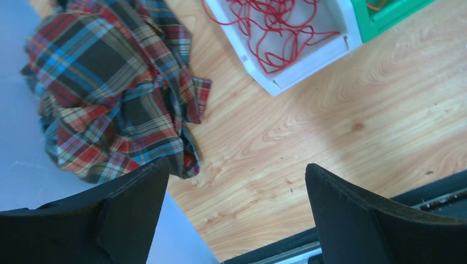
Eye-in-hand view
end effector advance needed to reach the plaid shirt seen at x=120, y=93 ... 17 cm
sideways move to the white bin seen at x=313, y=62 ... Right by 9 cm
the plaid shirt lateral offset relative to the gripper ... Left by 17 cm
the white bin range from camera ... 28 cm
